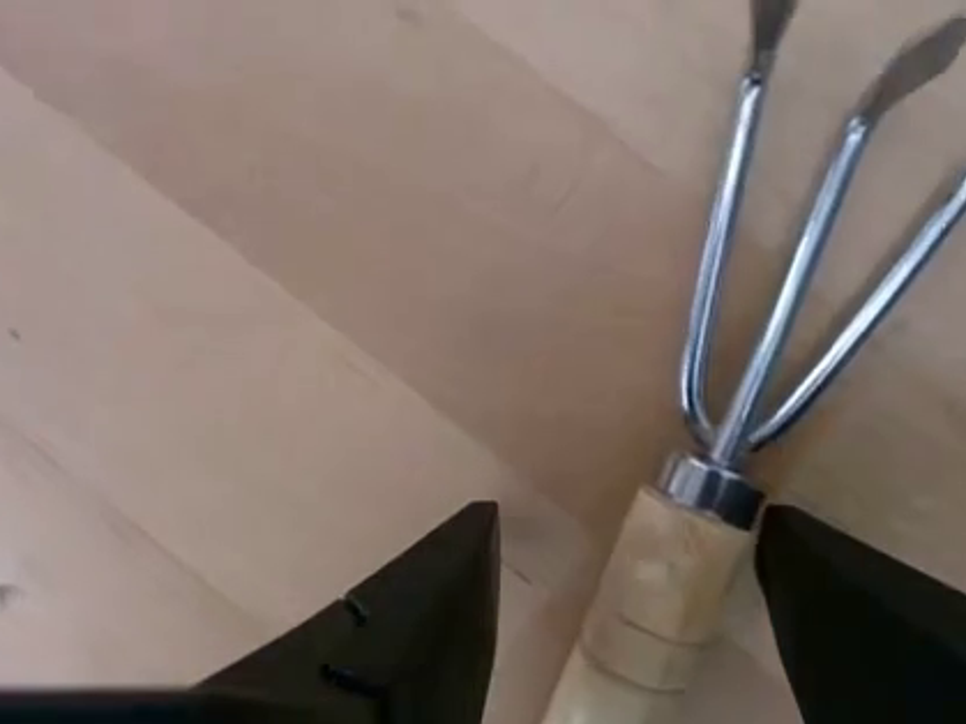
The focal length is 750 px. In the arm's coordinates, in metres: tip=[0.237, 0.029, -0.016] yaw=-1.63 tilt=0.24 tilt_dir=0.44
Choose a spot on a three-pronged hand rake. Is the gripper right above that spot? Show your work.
Three-pronged hand rake: at (805, 257)
Going straight down, the gripper lands at: (642, 539)
Gap right in the picture ≈ 0.021 m
Gap up in the picture ≈ 0.039 m
Picture right, in the arm's axes = (cos(yaw), sin(yaw)) = (cos(-1.63), sin(-1.63)) = (-0.059, -0.998)
Picture up, in the arm's axes = (-sin(yaw), cos(yaw)) = (0.998, -0.059)
Move = gap right · picture right + gap up · picture up = 0.021 · (-0.059, -0.998) + 0.039 · (0.998, -0.059) = (0.038, -0.023) m
New position = tip + move = (0.237, 0.029) + (0.038, -0.023) = (0.275, 0.006) m
Distance to move = √(0.038² + (-0.023)²) = 0.044 m
Lined up (within 0.02 m)? 0.044 ≥ 0.02, so no
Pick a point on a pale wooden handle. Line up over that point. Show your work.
Pale wooden handle: at (648, 623)
Going straight down, the gripper lands at: (642, 539)
Gap right in the picture ≈ 0.001 m
Gap up in the picture ≈ -0.008 m
Picture right, in the arm's axes = (cos(yaw), sin(yaw)) = (cos(-1.63), sin(-1.63)) = (-0.059, -0.998)
Picture up, in the arm's axes = (-sin(yaw), cos(yaw)) = (0.998, -0.059)
Move = gap right · picture right + gap up · picture up = 0.001 · (-0.059, -0.998) + (-0.008) · (0.998, -0.059) = (-0.008, -0.001) m
New position = tip + move = (0.237, 0.029) + (-0.008, -0.001) = (0.229, 0.028) m
Distance to move = √((-0.008)² + (-0.001)²) = 0.008 m
Lined up to begin with (within 0.02 m)? 0.008 < 0.02, so yes
